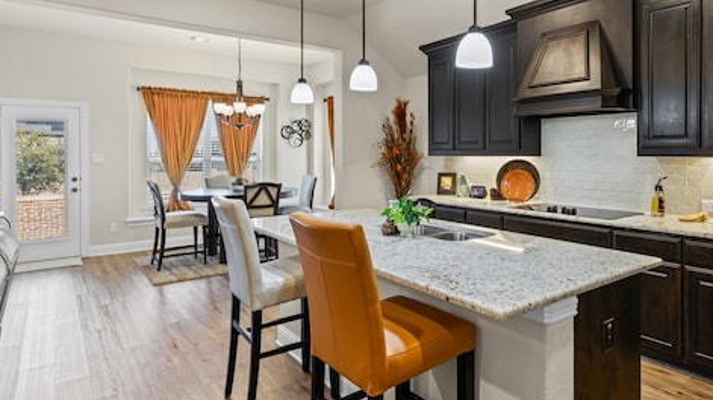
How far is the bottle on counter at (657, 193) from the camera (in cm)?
336.5
